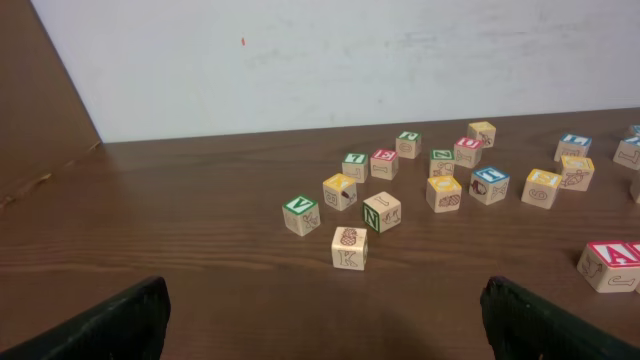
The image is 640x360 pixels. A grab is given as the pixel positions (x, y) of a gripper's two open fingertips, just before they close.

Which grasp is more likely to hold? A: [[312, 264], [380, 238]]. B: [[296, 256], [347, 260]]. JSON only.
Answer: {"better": "A", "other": "finger_hits_object"}

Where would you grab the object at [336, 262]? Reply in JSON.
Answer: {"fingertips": [[325, 252], [377, 258]]}

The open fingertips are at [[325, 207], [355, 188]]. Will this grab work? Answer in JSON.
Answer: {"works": true}

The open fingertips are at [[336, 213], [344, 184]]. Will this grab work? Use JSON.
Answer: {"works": true}

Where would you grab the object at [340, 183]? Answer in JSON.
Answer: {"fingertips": [[321, 189], [360, 208]]}

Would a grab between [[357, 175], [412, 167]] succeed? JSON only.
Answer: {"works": false, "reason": "blocked"}

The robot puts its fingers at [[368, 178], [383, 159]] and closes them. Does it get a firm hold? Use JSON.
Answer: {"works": false, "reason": "blocked"}

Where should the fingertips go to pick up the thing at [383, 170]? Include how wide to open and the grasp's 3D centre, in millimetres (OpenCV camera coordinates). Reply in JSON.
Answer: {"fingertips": [[367, 161], [403, 182]], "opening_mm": 76, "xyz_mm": [86, -13, 451]}

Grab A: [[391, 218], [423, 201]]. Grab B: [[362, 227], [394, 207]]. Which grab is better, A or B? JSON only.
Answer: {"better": "B", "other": "finger_hits_object"}

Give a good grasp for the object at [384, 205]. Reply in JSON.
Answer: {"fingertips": [[346, 227], [418, 213]]}

